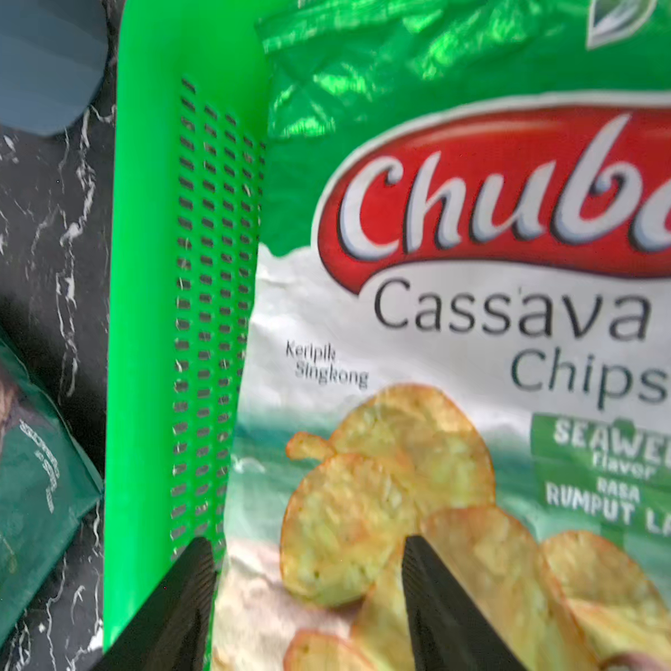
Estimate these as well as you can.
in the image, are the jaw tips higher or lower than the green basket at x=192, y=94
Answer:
Lower.
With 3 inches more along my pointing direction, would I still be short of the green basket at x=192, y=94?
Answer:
Yes.
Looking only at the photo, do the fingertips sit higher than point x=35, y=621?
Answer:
Yes.
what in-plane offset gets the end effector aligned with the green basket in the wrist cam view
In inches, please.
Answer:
left: 2 / up: 4
